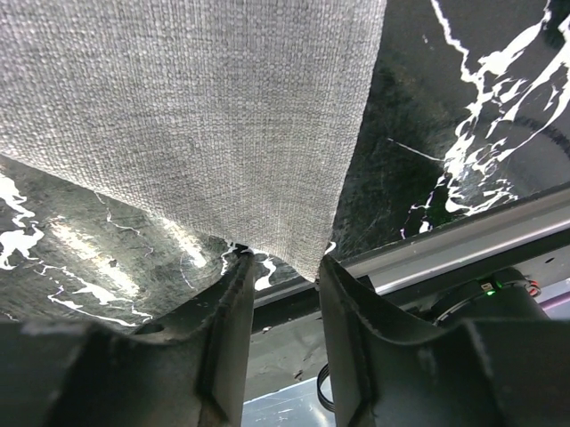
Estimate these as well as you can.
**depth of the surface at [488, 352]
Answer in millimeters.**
Somewhere near 32 mm.

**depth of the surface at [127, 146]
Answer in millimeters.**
Somewhere near 88 mm.

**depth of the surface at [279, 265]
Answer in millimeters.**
Somewhere near 160 mm.

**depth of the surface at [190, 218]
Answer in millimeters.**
Somewhere near 110 mm.

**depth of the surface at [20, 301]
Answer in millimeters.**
Somewhere near 129 mm.

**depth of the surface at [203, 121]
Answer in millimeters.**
Somewhere near 91 mm.

